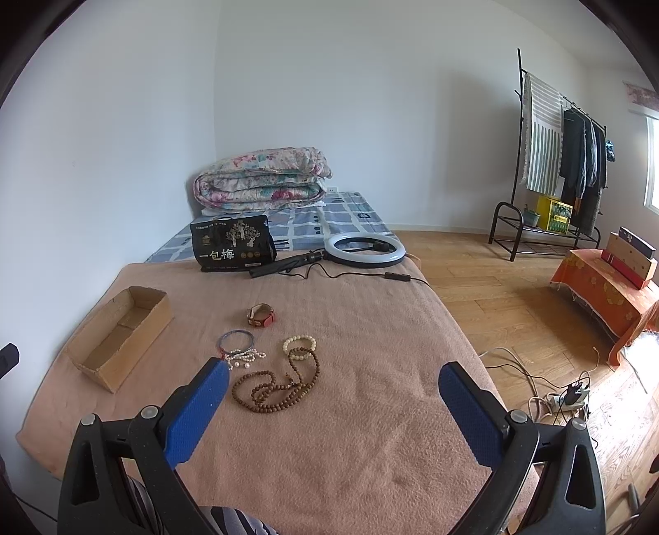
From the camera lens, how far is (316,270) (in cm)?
69.3

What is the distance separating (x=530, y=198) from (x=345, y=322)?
7.002 feet

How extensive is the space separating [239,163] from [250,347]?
1.079 metres

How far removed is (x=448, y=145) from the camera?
157.5cm

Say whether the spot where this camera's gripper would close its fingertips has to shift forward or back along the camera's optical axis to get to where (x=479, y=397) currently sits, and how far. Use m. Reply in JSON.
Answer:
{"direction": "back", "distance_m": 0.053}

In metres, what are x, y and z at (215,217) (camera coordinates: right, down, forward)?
(-0.635, -0.370, 1.241)

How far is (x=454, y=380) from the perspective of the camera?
3.62 inches

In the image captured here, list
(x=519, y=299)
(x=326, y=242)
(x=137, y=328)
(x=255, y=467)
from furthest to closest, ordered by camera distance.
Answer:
(x=519, y=299)
(x=326, y=242)
(x=137, y=328)
(x=255, y=467)

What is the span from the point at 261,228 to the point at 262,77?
1440 mm

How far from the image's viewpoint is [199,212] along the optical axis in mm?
1332

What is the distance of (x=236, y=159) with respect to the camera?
115.2 cm

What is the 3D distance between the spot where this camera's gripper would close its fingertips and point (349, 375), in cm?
28.8

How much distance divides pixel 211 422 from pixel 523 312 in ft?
4.435

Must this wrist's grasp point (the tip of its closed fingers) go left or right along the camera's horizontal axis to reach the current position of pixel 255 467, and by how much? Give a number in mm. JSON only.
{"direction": "left", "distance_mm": 99}

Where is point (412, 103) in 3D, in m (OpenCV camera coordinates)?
(0.578, -1.316, 1.411)

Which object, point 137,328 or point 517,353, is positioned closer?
point 137,328

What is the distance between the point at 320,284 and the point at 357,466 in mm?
443

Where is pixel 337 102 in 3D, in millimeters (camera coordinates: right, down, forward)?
(39, -1251, 1399)

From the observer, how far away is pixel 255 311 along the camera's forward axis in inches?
20.60

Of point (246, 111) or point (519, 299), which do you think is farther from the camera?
point (246, 111)

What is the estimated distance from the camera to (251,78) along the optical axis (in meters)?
1.239

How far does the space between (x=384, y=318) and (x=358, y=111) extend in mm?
1580

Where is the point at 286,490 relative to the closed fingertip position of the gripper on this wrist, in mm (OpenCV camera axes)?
(-57, 212, 99)

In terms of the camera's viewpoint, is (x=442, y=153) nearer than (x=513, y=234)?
Yes

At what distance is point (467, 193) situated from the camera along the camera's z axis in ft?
5.840

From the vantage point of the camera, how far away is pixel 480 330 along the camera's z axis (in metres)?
0.937

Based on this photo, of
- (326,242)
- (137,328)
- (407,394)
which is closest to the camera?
(407,394)
